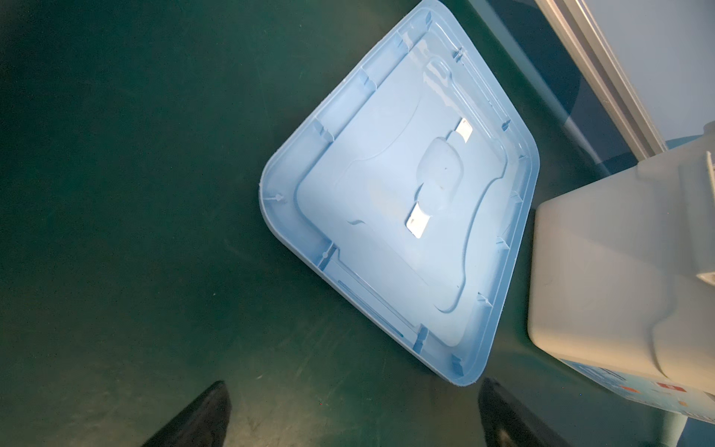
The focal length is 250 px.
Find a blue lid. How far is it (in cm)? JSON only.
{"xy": [398, 182], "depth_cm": 22.2}
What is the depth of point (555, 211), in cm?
30.7
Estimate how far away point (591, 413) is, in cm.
33.2
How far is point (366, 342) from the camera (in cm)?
19.0
